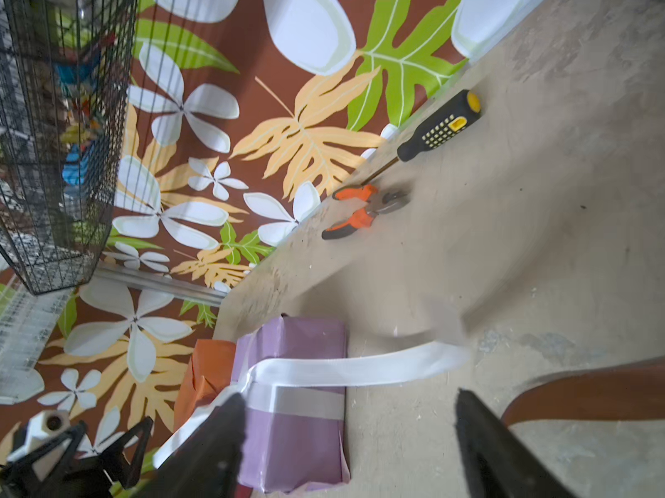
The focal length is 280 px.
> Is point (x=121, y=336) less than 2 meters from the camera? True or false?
true
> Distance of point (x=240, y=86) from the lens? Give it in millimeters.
~357 millimeters
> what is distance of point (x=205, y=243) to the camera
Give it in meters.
~0.676 meters
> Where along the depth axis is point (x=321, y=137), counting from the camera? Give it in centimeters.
~41.2 centimeters
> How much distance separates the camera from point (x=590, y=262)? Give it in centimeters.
~15.0 centimeters
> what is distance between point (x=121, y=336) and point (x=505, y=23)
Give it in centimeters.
~96.2 centimeters
